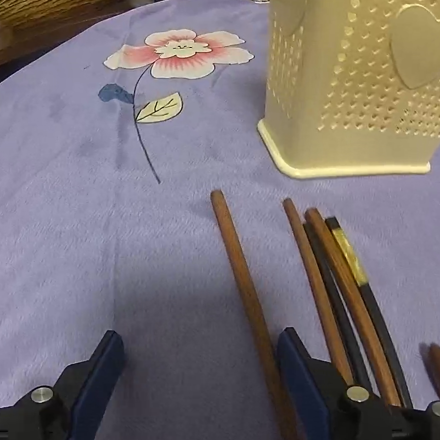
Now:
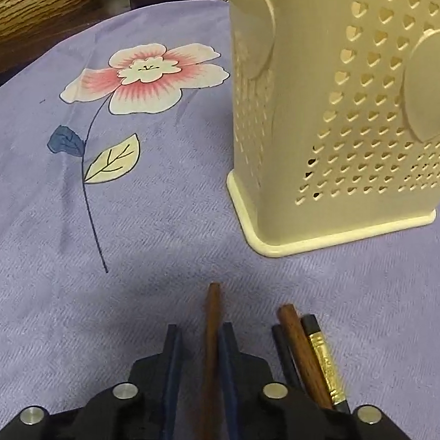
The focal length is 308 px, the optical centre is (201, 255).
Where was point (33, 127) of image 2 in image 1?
[81, 85]
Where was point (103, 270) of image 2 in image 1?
[155, 181]
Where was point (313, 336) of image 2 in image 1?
[335, 231]
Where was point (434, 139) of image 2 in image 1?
[420, 89]
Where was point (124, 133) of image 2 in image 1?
[167, 91]
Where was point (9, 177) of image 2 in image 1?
[61, 119]
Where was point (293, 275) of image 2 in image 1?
[315, 192]
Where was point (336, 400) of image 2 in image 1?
[360, 282]
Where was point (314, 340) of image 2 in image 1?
[337, 234]
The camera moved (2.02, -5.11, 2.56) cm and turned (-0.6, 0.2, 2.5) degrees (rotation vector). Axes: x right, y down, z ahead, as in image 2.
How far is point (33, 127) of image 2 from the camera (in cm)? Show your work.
In image 1: (81, 85)
Lens distortion: too large to triangulate
Depth ~ 21.8 cm
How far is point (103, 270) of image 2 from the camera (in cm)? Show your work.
In image 1: (155, 181)
Lens distortion: small
Without the rotation = (155, 181) rotated by (0.6, -0.2, -2.5) degrees = (151, 180)
Shift in y = 180 - 270 = -90 px
Pixels from centre = 180 - 255 = -75 px
Depth = (focal length * move down - pixels from centre * move ahead) / shift = (308 * (-5.11) - (-75) * 2.56) / (-90) = (-1573.88 - (-192)) / (-90) = -1381.88 / (-90) = 15.4 cm
